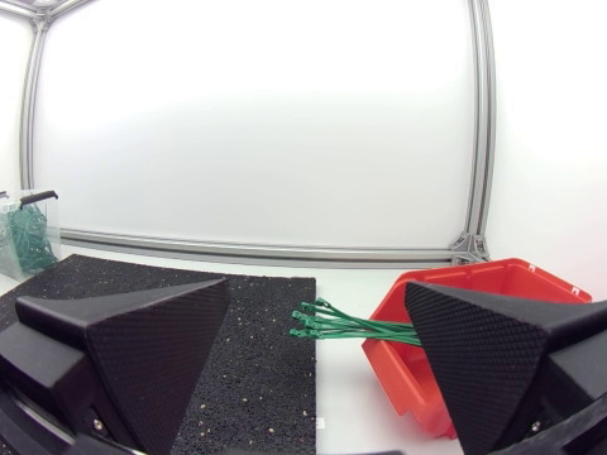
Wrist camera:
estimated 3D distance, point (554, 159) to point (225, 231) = 27 inches.
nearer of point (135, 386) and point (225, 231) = Point (135, 386).
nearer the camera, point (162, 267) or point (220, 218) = Point (162, 267).
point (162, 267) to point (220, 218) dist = 7 inches.
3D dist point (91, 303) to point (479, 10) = 31 inches.
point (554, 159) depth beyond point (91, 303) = 11 inches.
